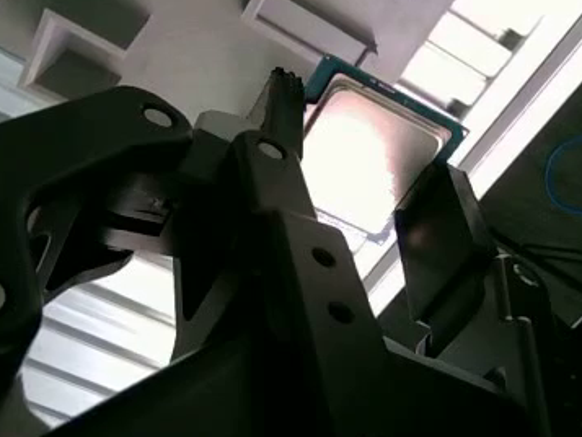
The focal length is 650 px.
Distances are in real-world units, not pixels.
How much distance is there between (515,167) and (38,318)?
132.1 cm

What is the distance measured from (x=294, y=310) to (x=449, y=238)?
0.213ft

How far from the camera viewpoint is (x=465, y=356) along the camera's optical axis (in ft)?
0.370

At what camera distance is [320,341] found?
7.6 centimetres

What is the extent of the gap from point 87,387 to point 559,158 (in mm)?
1107

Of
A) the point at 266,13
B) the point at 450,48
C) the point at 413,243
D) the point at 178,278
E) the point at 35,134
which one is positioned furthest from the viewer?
the point at 450,48

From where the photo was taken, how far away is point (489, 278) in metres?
0.122

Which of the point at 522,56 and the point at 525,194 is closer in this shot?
the point at 522,56

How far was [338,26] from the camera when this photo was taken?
27.2 cm

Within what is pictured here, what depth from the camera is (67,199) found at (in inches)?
3.75

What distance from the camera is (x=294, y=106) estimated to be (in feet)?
0.437

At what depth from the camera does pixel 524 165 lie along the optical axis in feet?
4.232

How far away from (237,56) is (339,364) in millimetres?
234

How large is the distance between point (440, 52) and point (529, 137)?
0.064 meters

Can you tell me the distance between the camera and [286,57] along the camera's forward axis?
0.287 m

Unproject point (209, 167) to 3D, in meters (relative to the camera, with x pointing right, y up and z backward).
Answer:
(-0.014, 0.009, -0.114)

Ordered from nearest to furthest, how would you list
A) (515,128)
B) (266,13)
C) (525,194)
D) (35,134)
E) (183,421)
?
1. (183,421)
2. (35,134)
3. (266,13)
4. (515,128)
5. (525,194)

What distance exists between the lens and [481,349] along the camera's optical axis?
0.354ft

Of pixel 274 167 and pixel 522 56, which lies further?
pixel 522 56

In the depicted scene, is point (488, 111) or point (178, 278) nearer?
point (178, 278)

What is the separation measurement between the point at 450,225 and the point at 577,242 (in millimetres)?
1386

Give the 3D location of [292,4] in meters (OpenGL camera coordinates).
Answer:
(0.001, 0.089, -0.265)

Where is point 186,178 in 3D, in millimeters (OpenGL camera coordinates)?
(-17, 7, -109)
